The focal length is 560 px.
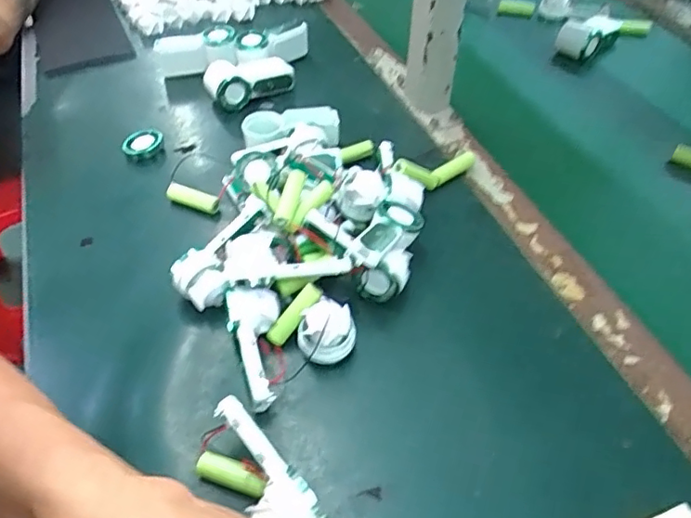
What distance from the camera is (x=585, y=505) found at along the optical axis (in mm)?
347

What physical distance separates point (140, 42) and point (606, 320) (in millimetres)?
704

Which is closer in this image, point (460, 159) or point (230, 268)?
point (230, 268)

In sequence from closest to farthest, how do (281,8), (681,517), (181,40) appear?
(681,517)
(181,40)
(281,8)

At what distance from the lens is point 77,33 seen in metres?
0.837

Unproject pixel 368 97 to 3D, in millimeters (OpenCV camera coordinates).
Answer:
(28, -200, 693)

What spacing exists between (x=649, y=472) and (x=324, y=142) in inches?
15.39

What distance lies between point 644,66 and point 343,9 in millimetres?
441

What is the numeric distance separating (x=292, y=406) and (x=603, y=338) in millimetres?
244

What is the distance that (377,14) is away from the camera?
1.110m

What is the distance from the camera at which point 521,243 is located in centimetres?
51.1

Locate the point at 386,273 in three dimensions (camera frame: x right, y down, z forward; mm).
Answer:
(32, 11, 439)

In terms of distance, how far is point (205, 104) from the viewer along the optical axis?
673 millimetres

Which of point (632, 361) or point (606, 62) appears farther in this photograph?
point (606, 62)

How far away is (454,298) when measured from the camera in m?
0.476

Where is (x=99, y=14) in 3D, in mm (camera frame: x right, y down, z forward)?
(-379, -378, 869)

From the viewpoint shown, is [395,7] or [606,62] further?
[395,7]

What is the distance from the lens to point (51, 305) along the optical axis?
0.535 metres

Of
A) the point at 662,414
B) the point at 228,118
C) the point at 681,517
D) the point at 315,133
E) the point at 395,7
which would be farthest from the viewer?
the point at 395,7

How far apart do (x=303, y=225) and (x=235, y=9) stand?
0.547m

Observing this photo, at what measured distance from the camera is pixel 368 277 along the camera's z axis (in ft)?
1.462

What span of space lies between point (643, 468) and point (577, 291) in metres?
0.149

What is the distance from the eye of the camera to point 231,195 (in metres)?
0.558
